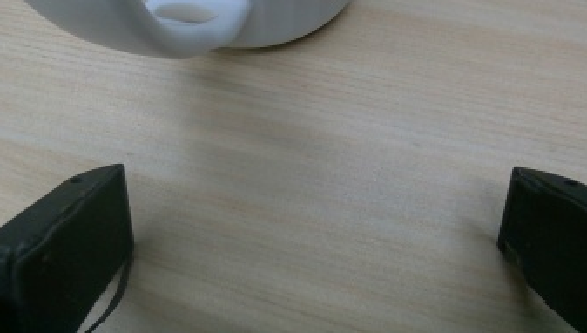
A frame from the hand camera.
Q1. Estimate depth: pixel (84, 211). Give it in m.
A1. roughly 0.065 m

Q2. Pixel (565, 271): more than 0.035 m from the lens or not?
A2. yes

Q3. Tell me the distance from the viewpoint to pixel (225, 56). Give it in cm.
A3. roughly 12.2 cm

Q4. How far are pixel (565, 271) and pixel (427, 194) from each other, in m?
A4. roughly 0.037 m

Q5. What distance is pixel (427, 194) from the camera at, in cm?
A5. roughly 10.3 cm

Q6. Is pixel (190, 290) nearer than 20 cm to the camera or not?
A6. yes

